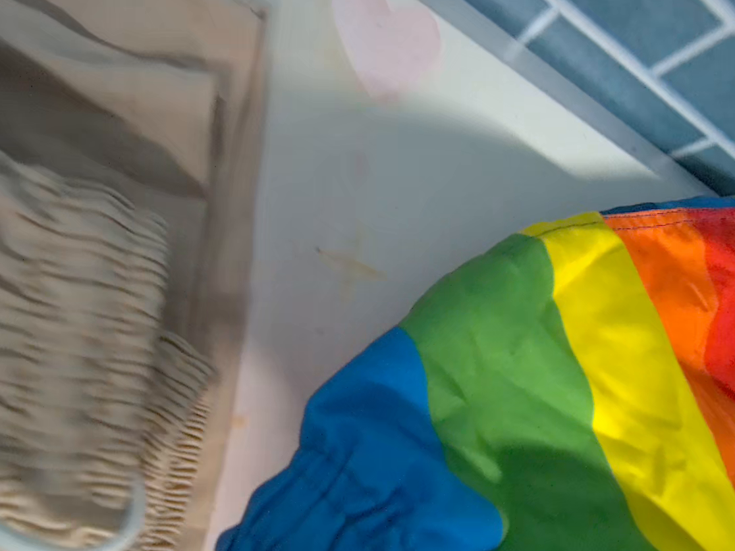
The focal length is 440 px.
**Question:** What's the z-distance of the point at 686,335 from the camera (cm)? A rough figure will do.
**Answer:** around 23 cm

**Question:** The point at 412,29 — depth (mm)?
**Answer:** around 218 mm

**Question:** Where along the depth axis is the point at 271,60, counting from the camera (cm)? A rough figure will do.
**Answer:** around 19 cm

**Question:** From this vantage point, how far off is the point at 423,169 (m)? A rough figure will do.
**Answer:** around 0.21 m

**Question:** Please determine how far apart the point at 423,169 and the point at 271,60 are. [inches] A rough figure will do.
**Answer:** around 3 in

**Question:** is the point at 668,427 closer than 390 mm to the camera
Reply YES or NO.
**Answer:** YES

